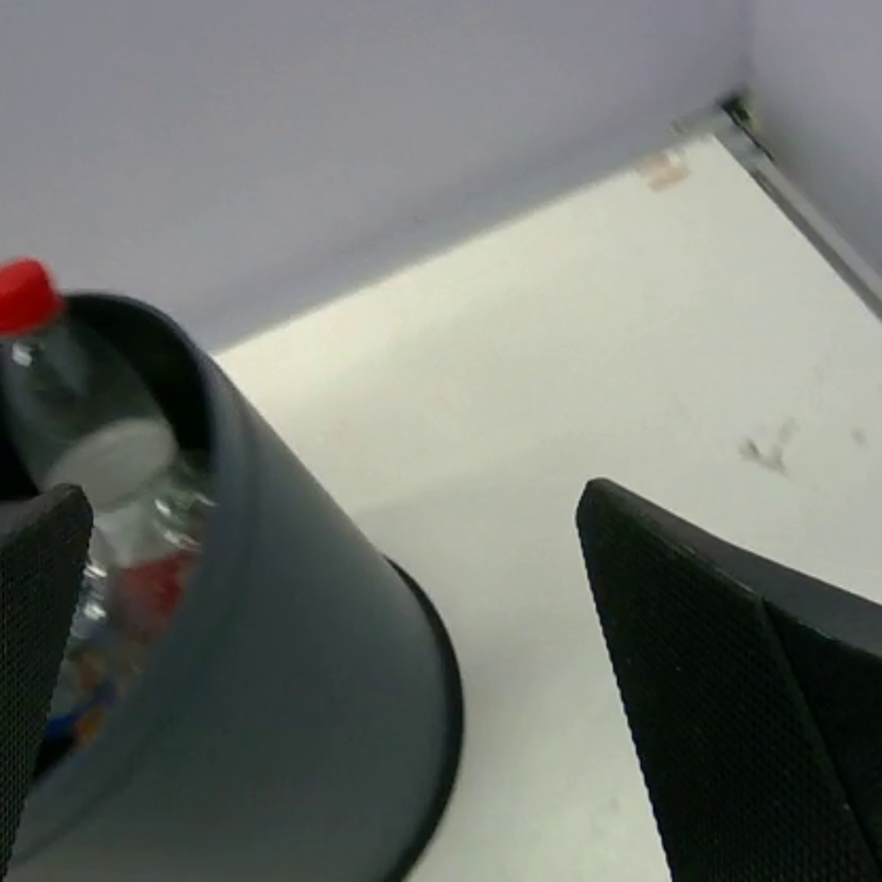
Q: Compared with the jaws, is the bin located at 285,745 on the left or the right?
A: Left, judging by the image.
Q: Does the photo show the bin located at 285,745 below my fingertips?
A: Yes.
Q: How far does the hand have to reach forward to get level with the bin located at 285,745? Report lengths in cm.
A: 1.0 centimetres from the fingertips.
